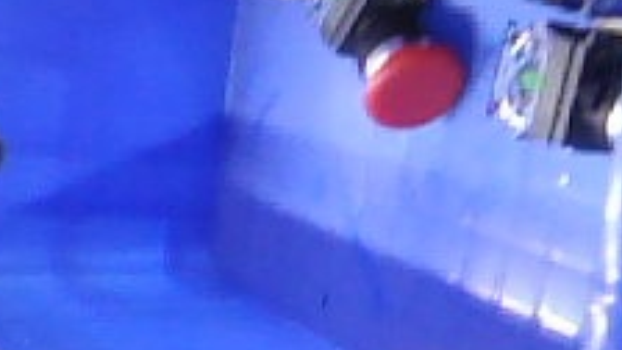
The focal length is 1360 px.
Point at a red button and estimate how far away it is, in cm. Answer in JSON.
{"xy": [415, 90], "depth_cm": 47.5}
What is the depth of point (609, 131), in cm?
39.8
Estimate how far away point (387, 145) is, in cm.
51.2
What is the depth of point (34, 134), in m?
0.588
